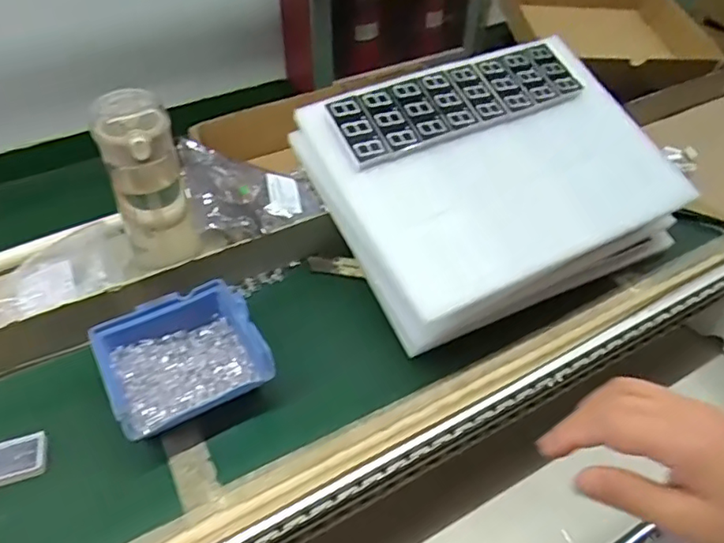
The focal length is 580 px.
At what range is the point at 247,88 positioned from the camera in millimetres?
2358

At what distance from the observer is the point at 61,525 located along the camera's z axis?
35.1 centimetres

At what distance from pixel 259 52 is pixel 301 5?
0.294 meters

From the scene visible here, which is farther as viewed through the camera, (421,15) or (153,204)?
(421,15)

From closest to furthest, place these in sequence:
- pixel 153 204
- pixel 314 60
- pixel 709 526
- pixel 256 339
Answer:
1. pixel 709 526
2. pixel 256 339
3. pixel 153 204
4. pixel 314 60

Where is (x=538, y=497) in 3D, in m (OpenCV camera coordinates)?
(0.144, 0.184, 0.471)

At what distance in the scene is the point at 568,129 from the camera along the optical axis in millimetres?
491

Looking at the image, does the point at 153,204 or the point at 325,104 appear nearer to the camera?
the point at 325,104

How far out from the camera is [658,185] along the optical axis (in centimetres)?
49.0

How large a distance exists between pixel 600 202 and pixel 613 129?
0.079 meters

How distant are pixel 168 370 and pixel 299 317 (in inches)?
6.26

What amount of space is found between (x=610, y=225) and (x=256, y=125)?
0.439 meters

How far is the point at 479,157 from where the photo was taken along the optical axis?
0.477m

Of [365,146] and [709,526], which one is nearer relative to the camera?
[709,526]

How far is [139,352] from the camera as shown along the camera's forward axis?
422 millimetres

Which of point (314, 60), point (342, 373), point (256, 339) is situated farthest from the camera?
point (314, 60)

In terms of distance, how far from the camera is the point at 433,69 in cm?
50.4

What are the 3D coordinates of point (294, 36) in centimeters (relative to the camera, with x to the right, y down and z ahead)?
(-25.0, -87.7, 216.3)

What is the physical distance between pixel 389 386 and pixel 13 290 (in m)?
0.399

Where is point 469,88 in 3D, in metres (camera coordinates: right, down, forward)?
(0.092, -0.158, 0.499)

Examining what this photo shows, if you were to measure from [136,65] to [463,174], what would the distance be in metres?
2.255

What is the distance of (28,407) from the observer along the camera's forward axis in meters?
0.437

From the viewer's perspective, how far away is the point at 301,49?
2166mm
